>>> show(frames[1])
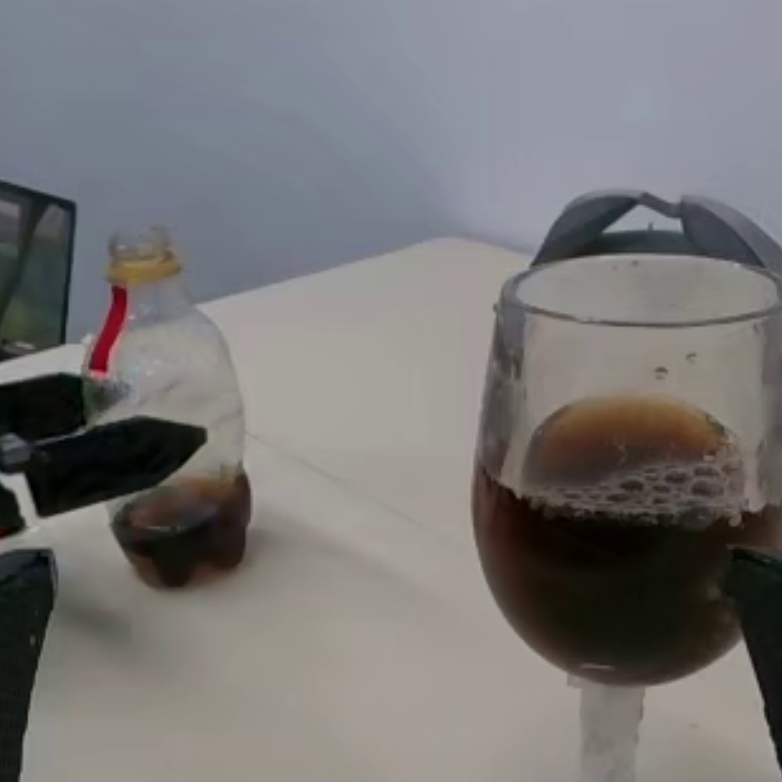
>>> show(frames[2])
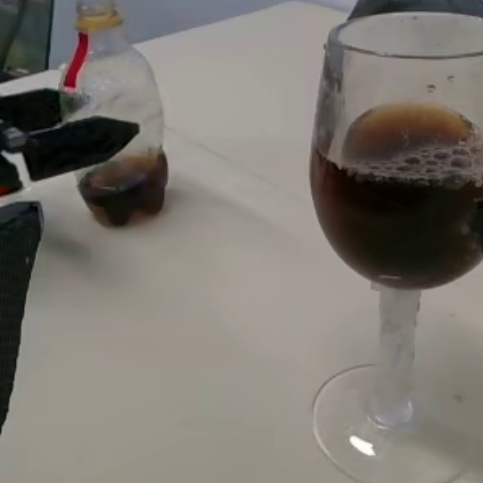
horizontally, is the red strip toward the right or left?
Left
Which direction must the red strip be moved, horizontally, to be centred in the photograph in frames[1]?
Right
